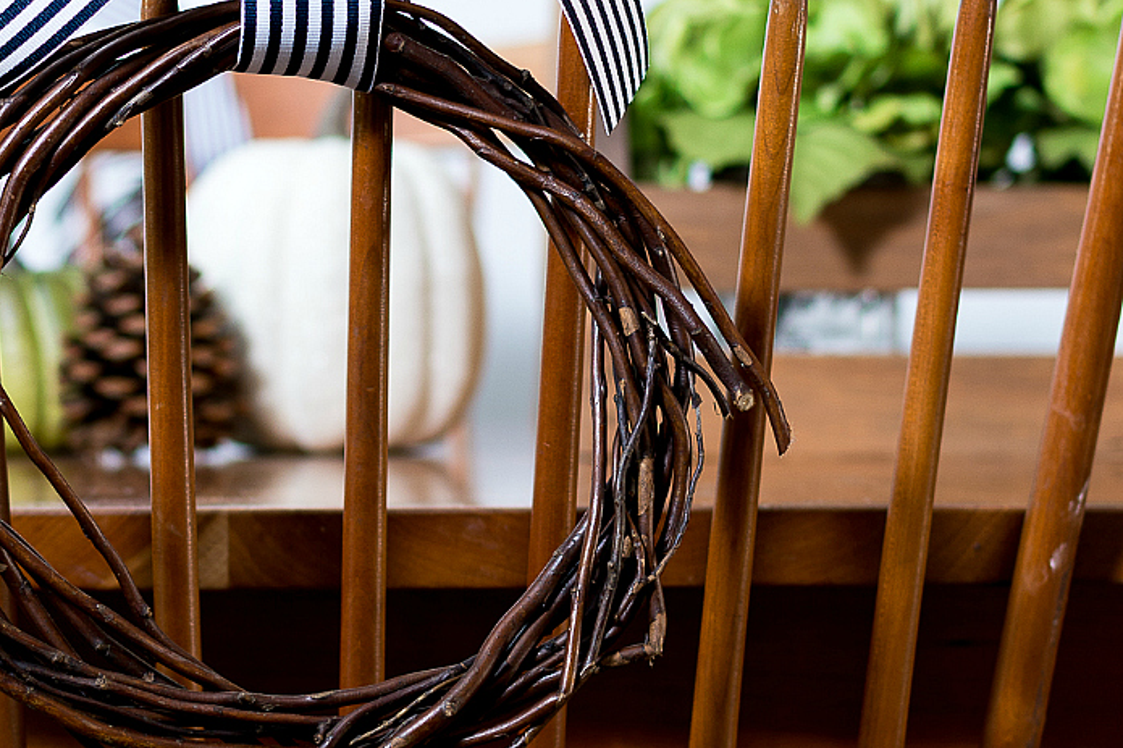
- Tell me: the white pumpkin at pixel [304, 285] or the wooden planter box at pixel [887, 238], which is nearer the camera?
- The white pumpkin is nearer.
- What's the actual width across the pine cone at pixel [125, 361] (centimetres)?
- Around 8.8cm, I'd say.
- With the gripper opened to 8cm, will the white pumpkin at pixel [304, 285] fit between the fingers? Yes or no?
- no
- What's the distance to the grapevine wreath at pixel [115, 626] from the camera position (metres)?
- Approximately 0.673m.
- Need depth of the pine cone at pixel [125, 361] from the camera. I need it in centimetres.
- Depth: 102.0cm.
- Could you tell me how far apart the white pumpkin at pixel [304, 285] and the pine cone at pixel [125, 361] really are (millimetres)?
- It's about 90mm.
